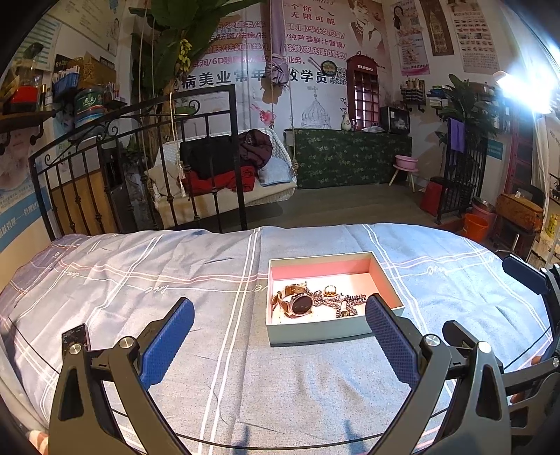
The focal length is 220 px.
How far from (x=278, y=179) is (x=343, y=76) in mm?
2227

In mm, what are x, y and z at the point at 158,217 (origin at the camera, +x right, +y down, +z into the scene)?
(-898, -137, 1408)

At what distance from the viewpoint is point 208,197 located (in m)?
1.441

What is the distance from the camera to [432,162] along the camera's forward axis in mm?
2358

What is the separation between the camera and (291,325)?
10.38 inches

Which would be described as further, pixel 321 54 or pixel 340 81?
pixel 340 81

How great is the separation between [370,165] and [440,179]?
1.093 meters

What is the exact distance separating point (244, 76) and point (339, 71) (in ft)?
4.477

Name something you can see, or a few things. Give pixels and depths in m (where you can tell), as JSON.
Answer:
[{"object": "blue plaid bedspread", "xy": [140, 273], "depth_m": 0.441}, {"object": "green-covered counter", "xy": [350, 158], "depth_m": 2.532}, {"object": "tangled chain", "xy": [345, 303]}, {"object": "open box", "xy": [315, 334], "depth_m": 0.274}, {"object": "rose-gold watch", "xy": [299, 303], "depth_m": 0.327}, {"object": "gold ring", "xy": [330, 289]}]

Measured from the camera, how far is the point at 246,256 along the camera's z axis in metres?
0.497

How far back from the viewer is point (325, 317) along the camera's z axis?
32.3 cm

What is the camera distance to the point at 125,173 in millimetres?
1831

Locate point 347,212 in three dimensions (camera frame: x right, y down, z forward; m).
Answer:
(0.624, -0.218, 1.926)

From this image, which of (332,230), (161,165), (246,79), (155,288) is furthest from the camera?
(246,79)

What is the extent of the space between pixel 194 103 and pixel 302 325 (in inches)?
108.25

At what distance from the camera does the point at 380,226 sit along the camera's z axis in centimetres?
57.1

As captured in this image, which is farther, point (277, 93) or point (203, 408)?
point (277, 93)

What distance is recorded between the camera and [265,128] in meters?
1.927
